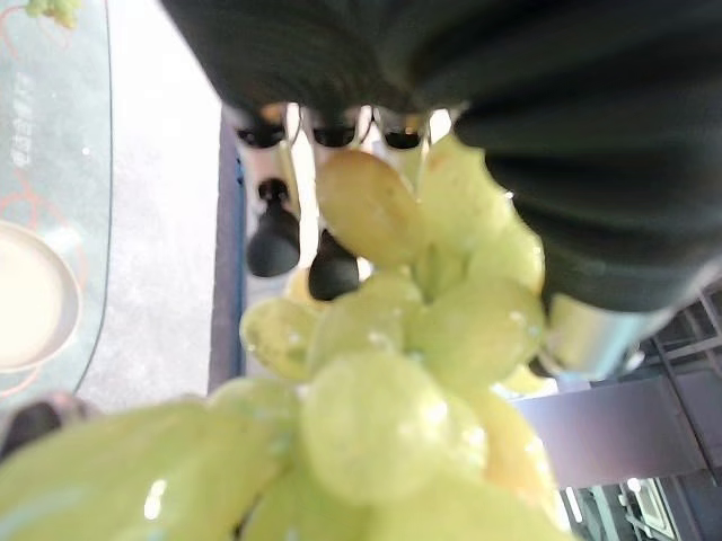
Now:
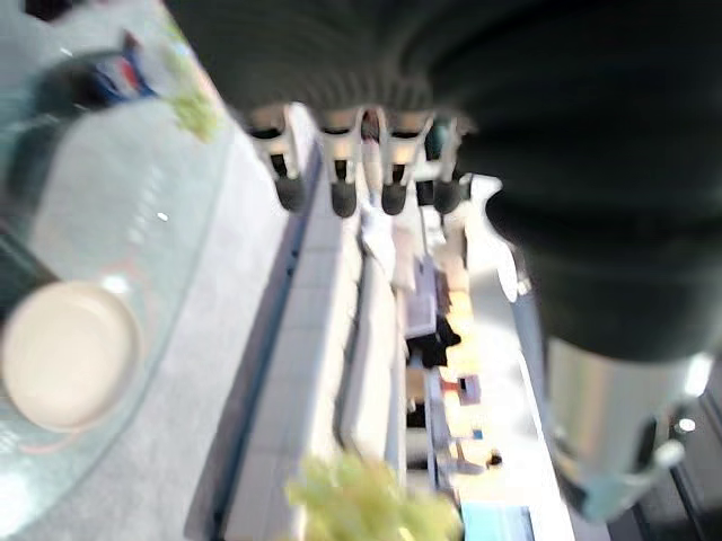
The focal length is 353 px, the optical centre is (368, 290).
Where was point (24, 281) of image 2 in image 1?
out of view
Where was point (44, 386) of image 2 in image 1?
out of view
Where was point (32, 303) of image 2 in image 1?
out of view
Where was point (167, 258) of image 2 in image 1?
[68, 178]
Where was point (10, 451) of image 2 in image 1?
out of view
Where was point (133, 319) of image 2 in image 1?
[52, 250]
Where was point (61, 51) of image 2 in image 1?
out of view
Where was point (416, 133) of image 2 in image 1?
on the gripper
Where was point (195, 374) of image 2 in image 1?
[171, 302]
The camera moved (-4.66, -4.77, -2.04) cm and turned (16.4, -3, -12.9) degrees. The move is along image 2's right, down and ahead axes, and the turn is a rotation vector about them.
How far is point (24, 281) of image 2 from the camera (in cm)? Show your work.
Match in image 1: out of view, so can't triangulate
Depth by eye ≈ 42.6 cm
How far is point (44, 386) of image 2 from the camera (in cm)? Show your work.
Match in image 1: out of view, so can't triangulate
Depth by eye ≈ 41.4 cm
